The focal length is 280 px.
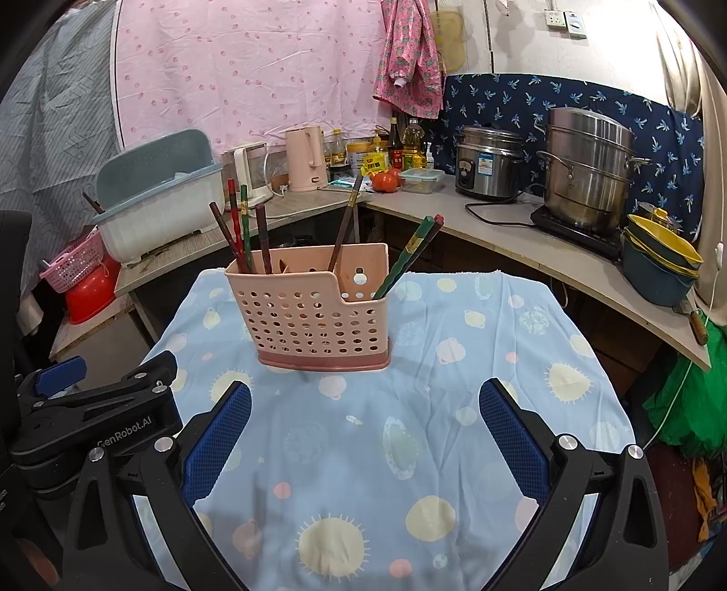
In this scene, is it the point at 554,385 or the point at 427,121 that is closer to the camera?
the point at 554,385

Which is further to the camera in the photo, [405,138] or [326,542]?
[405,138]

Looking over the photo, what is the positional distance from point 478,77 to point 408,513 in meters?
1.390

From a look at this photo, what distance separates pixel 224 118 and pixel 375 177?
0.608m

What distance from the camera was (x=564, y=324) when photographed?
36.8 centimetres

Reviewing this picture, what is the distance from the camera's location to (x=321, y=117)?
998mm

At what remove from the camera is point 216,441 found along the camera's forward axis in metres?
0.071

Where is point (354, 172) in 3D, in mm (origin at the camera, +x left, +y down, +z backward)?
(46, -559, -1087)

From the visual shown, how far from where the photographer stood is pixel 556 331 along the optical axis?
0.362 meters

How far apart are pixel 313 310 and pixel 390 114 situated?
1250 millimetres

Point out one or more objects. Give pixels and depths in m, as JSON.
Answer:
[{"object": "steel steamer pot", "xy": [586, 168], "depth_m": 0.471}, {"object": "rice cooker", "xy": [489, 164], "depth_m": 0.787}]

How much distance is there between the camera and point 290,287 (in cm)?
29.1

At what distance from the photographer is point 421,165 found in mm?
1100

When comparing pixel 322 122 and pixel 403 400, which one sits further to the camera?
pixel 322 122

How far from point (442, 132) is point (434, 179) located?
1.631ft

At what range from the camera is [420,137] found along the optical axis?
39.98 inches

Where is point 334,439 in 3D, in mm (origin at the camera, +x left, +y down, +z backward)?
(34, 144, -280)

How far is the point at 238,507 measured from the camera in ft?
0.690
